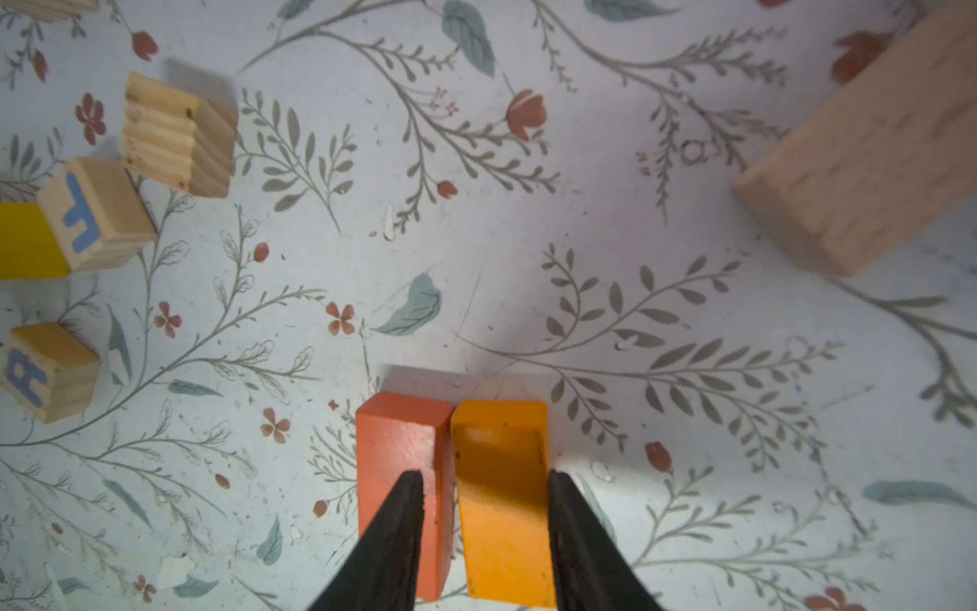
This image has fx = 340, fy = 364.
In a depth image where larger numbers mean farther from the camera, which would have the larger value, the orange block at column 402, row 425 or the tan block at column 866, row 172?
the orange block
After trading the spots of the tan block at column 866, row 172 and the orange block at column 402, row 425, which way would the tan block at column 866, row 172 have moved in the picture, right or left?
left
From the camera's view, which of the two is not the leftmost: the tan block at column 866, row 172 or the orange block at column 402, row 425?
the tan block
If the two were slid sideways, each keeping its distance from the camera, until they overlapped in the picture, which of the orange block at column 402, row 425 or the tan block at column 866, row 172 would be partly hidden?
the orange block
